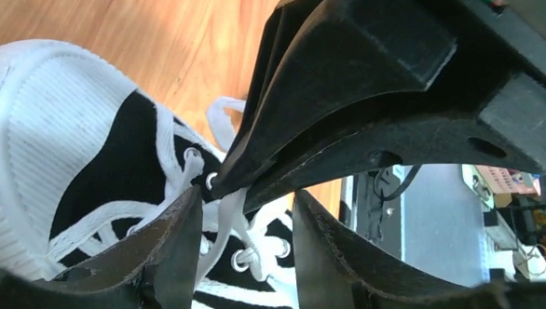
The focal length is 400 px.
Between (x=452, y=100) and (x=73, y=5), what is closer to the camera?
(x=452, y=100)

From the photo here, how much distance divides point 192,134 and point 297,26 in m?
0.07

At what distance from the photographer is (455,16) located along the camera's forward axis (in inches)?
2.67

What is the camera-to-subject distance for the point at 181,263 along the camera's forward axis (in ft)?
0.32

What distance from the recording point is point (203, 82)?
26.2 centimetres

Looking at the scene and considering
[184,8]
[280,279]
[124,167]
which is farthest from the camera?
[184,8]

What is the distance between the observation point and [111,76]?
0.527 feet

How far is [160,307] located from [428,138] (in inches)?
2.65

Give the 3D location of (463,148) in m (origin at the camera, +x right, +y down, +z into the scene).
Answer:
(0.041, -0.001, 0.089)

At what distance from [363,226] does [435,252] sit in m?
0.20

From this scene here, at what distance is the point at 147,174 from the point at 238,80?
143 mm

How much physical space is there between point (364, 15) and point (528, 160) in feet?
0.14

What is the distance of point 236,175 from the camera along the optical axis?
5.73 inches

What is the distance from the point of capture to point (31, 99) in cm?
13.3

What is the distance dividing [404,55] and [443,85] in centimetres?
2.2

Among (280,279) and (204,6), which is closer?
(280,279)

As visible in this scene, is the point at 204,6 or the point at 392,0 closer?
the point at 392,0

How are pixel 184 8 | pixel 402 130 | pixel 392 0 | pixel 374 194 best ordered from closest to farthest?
pixel 392 0
pixel 402 130
pixel 184 8
pixel 374 194

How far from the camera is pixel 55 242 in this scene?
0.14 meters

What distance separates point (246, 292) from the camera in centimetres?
17.1

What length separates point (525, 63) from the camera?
0.07m

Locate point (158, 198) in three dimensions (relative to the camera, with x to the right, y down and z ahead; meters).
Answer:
(-0.048, 0.018, 0.166)

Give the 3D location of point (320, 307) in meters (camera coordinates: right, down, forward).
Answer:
(0.010, 0.033, 0.089)
